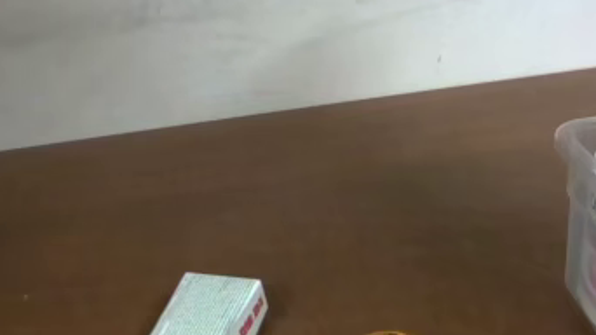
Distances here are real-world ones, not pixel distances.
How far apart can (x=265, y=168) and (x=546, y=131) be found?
0.818ft

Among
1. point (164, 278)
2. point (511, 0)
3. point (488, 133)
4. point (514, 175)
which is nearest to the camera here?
point (164, 278)

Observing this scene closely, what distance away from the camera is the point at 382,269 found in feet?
1.225

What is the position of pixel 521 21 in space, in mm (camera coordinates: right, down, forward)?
(228, -148, 591)

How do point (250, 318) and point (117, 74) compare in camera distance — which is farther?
point (117, 74)

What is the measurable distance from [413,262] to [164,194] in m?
0.235

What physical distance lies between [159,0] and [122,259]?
0.924ft

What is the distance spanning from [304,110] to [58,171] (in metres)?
0.266

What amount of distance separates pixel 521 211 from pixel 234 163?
255 millimetres

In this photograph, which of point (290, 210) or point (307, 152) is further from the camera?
point (307, 152)

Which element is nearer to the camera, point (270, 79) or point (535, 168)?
point (535, 168)

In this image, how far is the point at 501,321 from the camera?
12.57 inches

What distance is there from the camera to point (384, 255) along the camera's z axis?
0.386 m

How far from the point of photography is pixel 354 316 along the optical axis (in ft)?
1.109

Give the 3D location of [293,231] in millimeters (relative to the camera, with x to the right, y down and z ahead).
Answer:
(-4, 48, 425)

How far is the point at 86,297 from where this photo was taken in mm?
387

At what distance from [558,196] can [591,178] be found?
6.12 inches

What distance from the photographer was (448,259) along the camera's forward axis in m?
0.374

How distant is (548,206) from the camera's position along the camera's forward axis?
409 millimetres

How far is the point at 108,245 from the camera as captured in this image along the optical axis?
0.442 m

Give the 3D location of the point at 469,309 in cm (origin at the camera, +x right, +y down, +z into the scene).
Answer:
(10.0, 8.3, 33.2)

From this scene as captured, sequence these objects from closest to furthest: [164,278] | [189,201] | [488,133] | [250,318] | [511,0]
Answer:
[250,318], [164,278], [189,201], [488,133], [511,0]

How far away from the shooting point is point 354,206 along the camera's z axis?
44.3 cm
